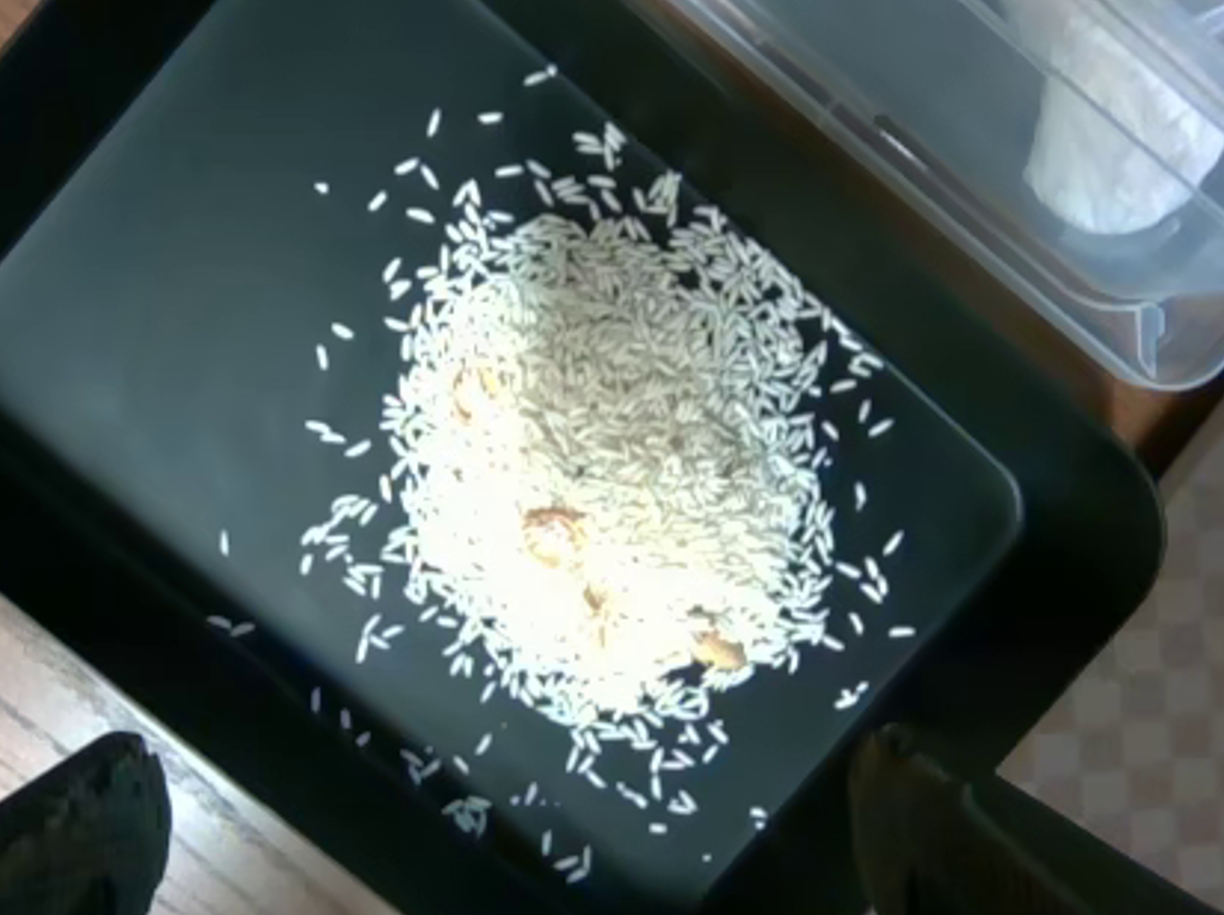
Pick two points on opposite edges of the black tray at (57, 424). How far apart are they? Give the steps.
Actual size ≈ 19.3 cm
Edges: (216, 761), (749, 106)
Size in pixels = sqrt((749 - 216)^2 + (761 - 106)^2) = 844 px
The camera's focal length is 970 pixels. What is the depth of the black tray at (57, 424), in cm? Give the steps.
Distance from the camera = focal length * actual size / size in pixels = 970 * 19.3 / 844 = 22.2 cm
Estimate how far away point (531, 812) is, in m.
0.255
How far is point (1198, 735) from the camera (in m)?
0.259
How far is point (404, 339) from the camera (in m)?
0.245
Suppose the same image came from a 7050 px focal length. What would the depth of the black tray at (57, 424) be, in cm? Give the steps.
Distance from the camera = focal length * actual size / size in pixels = 7050 * 19.3 / 844 = 161.2 cm
